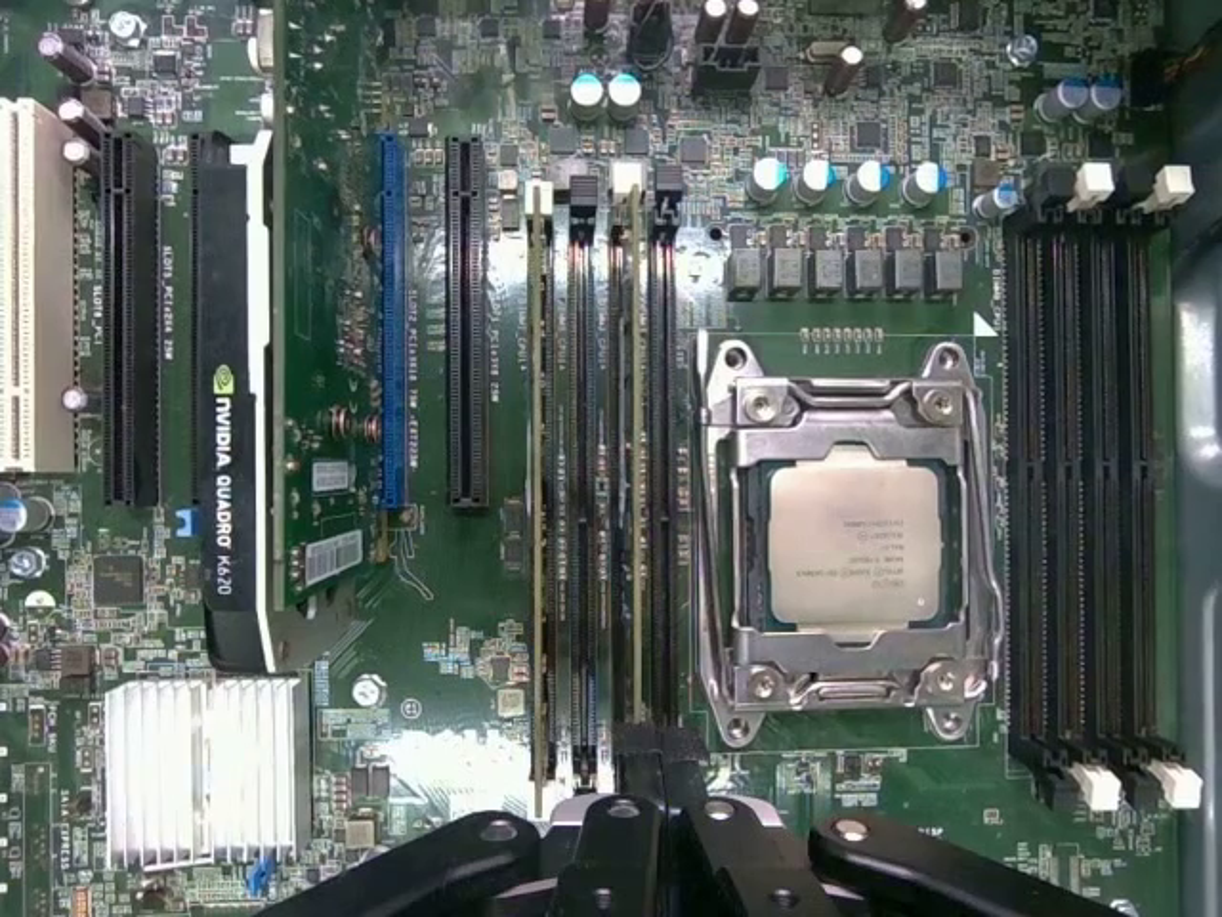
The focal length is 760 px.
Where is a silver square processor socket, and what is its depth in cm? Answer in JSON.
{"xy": [854, 520], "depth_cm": 18.8}
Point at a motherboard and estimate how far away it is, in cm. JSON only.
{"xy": [596, 440], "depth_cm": 19.0}
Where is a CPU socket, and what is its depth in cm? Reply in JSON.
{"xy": [850, 593], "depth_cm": 18.8}
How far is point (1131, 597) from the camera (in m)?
0.194
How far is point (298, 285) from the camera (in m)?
0.125
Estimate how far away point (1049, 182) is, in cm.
17.9
